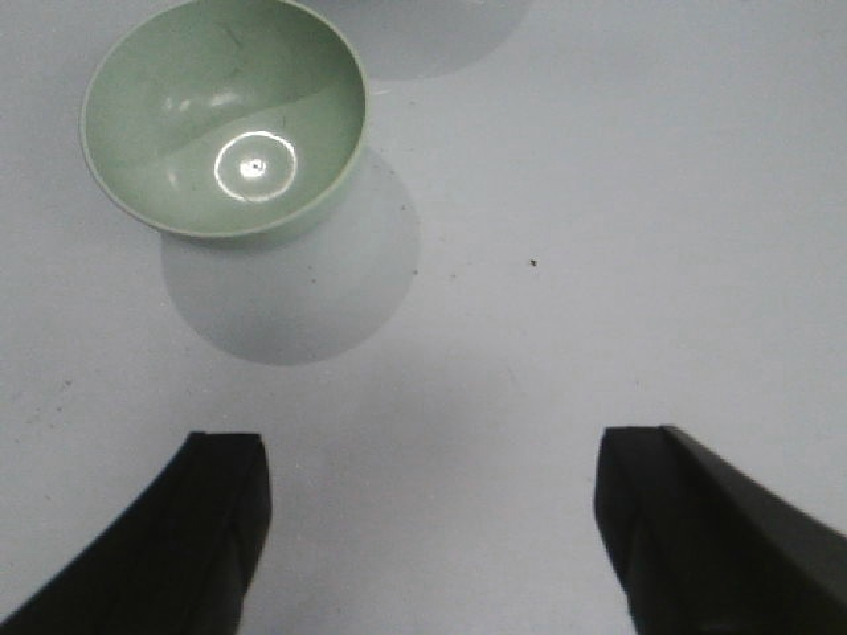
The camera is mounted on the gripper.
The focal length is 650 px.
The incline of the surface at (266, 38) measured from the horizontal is 72 deg.
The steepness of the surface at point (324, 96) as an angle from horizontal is 69 deg.
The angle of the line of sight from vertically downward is 19 deg.
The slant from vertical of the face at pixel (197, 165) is 88 deg.
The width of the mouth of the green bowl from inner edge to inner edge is 0.132 m.
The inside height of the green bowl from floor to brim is 0.057 m.
